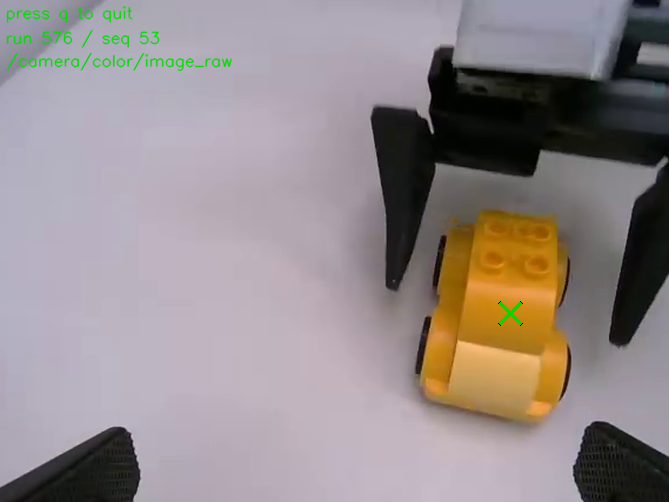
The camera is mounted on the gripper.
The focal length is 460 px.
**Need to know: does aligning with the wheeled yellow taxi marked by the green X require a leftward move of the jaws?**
No

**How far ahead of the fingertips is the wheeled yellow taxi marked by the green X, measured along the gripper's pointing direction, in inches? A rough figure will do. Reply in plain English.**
3 inches in the pointing direction.

